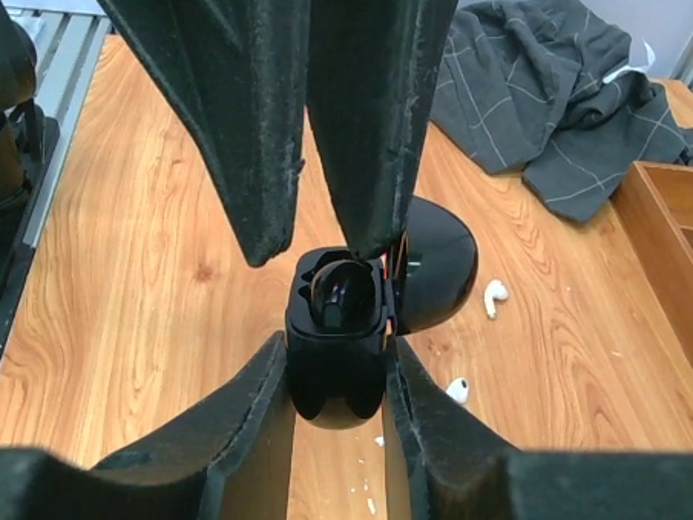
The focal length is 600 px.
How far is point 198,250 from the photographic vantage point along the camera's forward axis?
44.3cm

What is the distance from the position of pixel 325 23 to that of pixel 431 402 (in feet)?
0.244

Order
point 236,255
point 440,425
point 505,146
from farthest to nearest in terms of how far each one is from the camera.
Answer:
point 505,146
point 236,255
point 440,425

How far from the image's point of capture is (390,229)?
11.3 centimetres

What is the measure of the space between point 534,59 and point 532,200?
15.3 centimetres

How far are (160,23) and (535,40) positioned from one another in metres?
0.562

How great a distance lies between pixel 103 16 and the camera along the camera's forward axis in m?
0.667

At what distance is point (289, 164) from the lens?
0.325 ft

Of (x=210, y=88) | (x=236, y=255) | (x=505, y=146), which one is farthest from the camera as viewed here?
(x=505, y=146)

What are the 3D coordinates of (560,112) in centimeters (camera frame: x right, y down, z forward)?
(20.2, -13.9, 55.8)

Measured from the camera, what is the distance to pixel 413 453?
7.7 cm

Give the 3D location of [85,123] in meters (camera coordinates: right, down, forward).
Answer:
(-0.228, -0.119, 0.529)

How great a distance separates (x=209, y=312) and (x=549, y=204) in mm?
314

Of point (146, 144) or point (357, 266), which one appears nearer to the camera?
point (357, 266)

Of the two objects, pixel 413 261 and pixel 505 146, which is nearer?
pixel 413 261

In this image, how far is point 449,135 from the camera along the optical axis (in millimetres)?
588

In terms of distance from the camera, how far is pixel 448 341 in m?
0.414

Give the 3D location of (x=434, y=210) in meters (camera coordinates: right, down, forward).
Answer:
(0.020, -0.011, 0.132)

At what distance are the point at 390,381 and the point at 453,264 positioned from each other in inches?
1.03

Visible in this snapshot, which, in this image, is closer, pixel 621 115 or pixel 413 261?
pixel 413 261

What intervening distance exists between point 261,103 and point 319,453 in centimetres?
28.3

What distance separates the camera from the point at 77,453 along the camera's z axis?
325 mm

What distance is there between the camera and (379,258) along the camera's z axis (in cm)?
12.9
